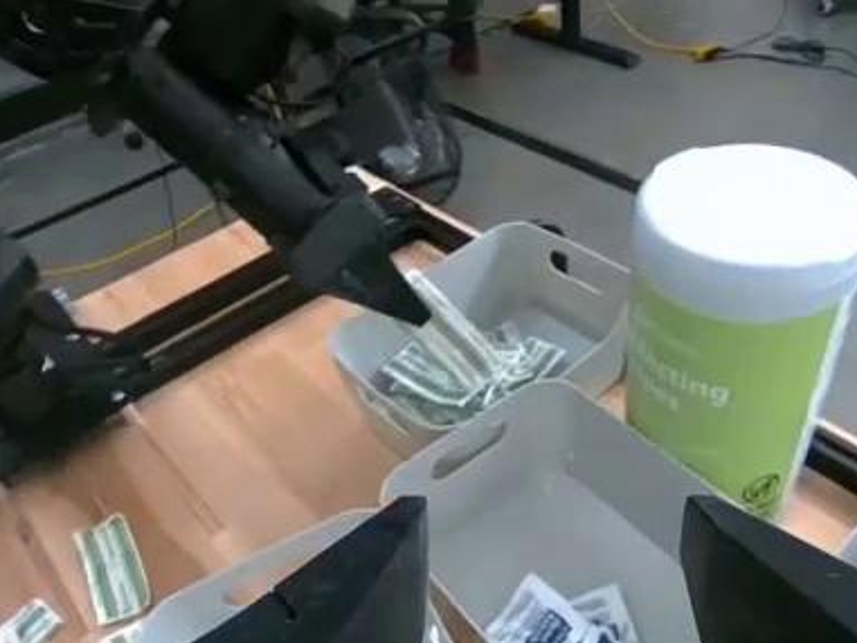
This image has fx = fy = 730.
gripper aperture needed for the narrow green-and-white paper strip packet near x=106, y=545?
3.4 cm

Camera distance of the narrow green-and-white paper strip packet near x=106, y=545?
49.2 cm

